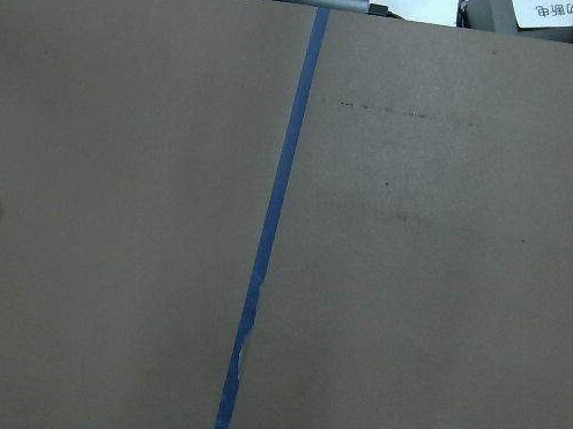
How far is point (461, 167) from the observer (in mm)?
394

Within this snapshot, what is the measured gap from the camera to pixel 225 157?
404 millimetres

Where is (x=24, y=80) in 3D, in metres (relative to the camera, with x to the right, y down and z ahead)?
(-0.213, -0.110, 0.428)

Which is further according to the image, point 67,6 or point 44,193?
point 67,6

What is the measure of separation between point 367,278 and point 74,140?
9.80 inches

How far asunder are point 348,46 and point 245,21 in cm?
8.6

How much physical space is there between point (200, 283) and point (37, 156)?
16.7 cm

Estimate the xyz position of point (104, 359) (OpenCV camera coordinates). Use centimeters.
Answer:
(-12.8, 10.2, 37.1)

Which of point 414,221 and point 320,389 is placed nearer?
point 320,389

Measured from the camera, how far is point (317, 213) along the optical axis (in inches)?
15.36

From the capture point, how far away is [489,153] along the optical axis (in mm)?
396

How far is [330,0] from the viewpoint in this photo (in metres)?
0.508

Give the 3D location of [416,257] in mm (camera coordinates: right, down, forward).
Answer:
(91, 31, 380)

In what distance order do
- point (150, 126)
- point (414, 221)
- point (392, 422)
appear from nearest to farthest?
point (392, 422)
point (414, 221)
point (150, 126)

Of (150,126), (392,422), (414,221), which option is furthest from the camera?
(150,126)

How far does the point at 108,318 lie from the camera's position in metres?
0.378

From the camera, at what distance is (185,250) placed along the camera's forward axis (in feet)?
1.271

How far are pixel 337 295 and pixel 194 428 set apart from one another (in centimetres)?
13.2

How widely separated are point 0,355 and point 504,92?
417 millimetres

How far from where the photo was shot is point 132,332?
37.5 centimetres

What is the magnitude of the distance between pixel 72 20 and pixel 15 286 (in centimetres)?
22.3

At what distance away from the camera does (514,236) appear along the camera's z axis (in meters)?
0.381

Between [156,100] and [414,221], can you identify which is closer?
[414,221]
